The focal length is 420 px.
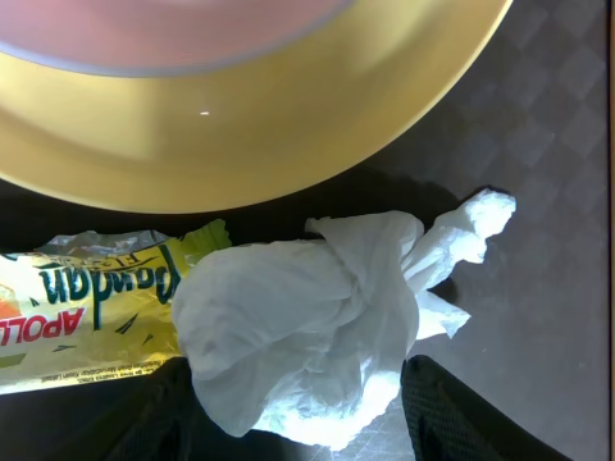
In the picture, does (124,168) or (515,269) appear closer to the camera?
(124,168)

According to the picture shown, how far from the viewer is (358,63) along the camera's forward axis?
0.113m

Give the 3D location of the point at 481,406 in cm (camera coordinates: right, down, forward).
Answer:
(2.8, 2.8, 6.7)

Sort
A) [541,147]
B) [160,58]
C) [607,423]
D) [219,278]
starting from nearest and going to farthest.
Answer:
[219,278], [160,58], [541,147], [607,423]

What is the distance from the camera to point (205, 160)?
0.111 m

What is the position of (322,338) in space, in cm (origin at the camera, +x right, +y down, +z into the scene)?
(0.3, 2.5, 9.6)

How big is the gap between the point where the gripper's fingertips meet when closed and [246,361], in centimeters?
1.3

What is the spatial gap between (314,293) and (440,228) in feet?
0.147

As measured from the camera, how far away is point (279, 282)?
0.300 ft

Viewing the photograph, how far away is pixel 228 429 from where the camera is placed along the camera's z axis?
9.1cm

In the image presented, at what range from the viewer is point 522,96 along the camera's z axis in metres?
0.126

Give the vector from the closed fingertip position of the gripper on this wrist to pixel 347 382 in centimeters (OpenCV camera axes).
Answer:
(1.3, 0.2, 0.4)

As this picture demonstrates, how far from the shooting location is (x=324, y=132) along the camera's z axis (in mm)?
112

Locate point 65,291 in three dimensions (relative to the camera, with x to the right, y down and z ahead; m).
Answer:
(-0.066, 0.017, 0.110)

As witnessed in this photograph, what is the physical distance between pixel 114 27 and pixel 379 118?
2.91 inches

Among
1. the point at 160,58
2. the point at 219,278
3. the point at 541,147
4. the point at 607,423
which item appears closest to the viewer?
the point at 219,278

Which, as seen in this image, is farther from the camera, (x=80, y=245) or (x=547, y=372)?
(x=547, y=372)

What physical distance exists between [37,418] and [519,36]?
18.9 centimetres

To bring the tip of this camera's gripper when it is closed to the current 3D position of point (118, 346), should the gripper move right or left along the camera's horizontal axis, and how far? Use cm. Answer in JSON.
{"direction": "left", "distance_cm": 4.8}

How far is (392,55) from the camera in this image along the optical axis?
0.364 feet

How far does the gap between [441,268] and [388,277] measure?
21 millimetres

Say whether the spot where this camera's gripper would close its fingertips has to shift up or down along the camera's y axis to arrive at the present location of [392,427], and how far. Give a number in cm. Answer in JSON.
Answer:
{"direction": "down", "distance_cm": 3.3}

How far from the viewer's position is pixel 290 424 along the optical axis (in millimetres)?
98

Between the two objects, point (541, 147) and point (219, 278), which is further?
point (541, 147)

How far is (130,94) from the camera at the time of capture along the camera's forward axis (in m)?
0.110

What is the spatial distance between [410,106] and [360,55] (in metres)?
0.021

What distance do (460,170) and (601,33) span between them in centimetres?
5.7
